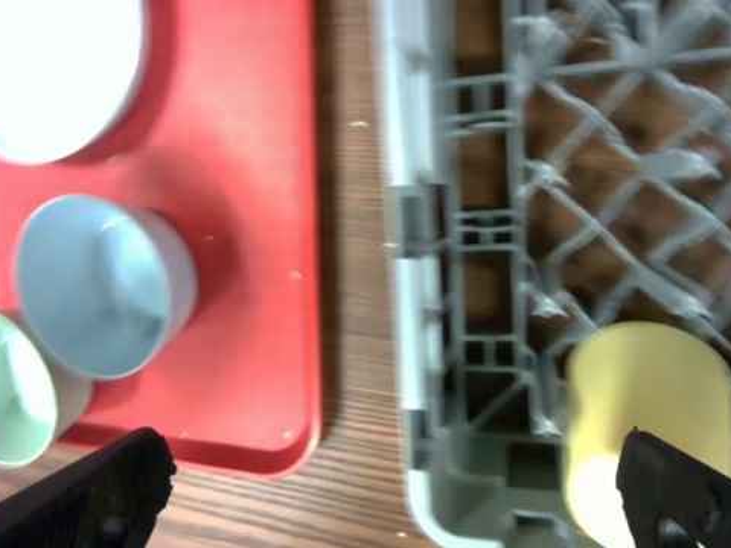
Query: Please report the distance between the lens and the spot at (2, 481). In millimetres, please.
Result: Estimated at 450 mm.
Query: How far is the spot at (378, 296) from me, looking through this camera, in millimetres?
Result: Maybe 313 mm.
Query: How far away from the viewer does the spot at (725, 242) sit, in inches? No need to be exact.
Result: 10 in.
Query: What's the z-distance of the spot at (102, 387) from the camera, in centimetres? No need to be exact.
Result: The spot at (102, 387) sits about 39 cm away.
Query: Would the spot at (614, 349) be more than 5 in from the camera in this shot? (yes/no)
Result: yes
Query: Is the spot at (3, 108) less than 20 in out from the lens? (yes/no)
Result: yes
